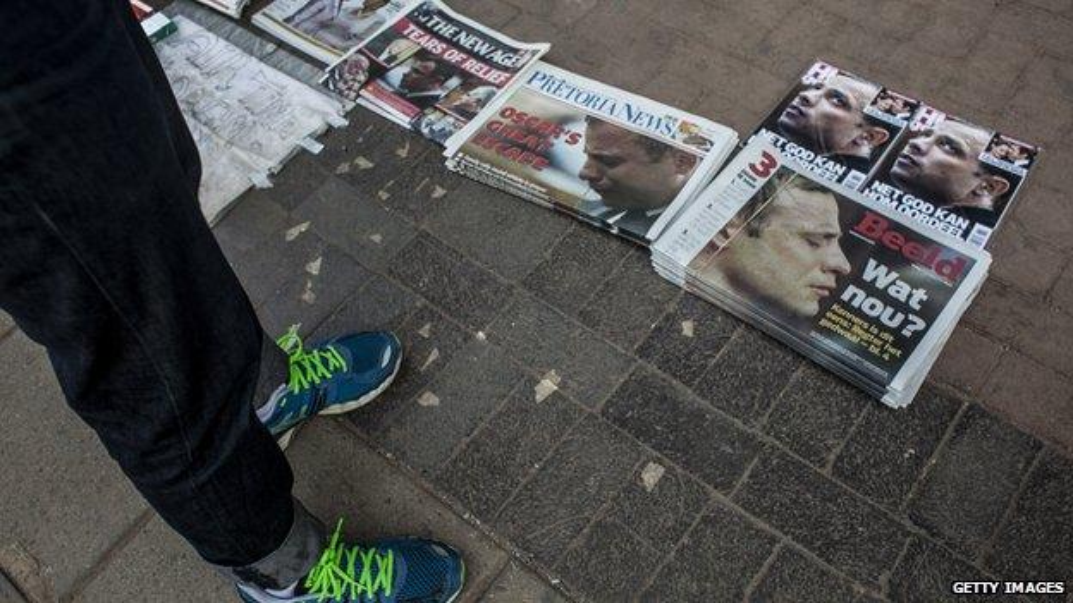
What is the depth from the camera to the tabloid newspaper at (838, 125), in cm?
188.9
